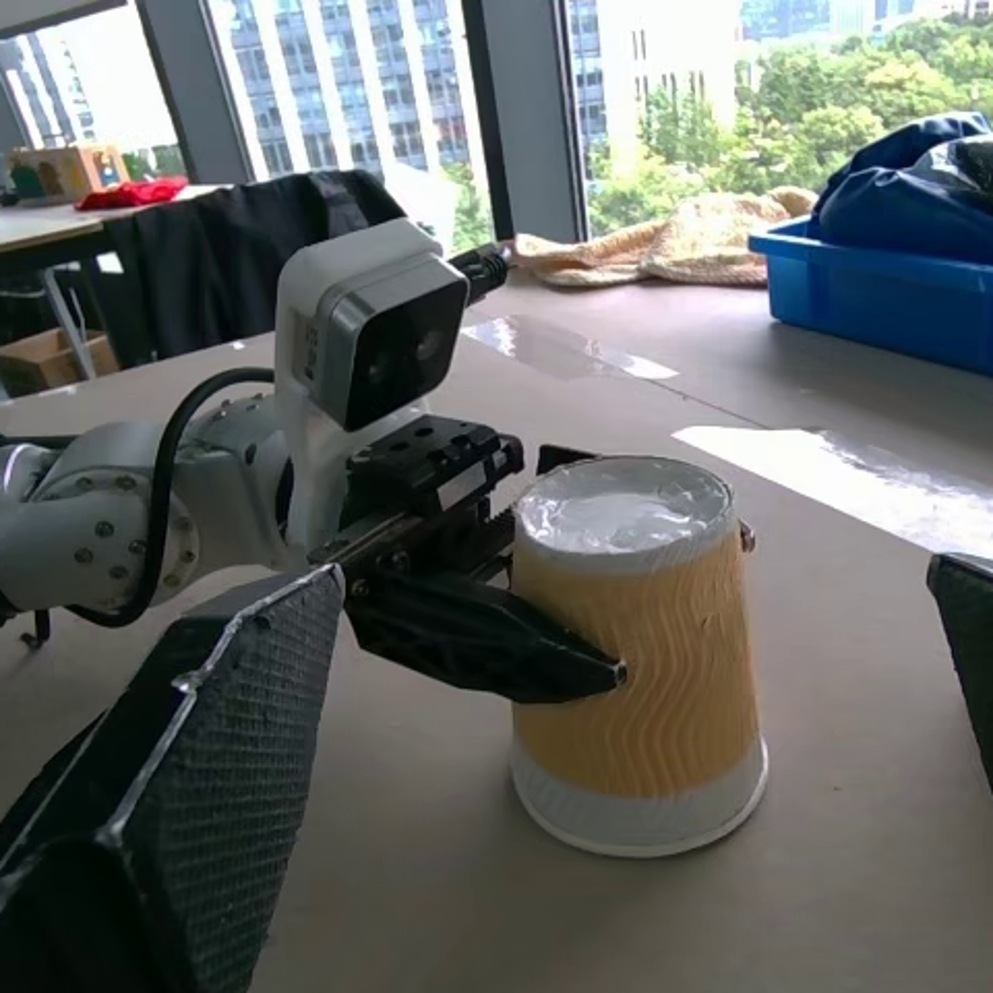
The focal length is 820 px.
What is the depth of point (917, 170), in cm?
45.4
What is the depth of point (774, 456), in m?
0.39
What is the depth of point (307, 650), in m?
0.09
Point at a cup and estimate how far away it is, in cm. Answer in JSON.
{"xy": [638, 652], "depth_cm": 19.0}
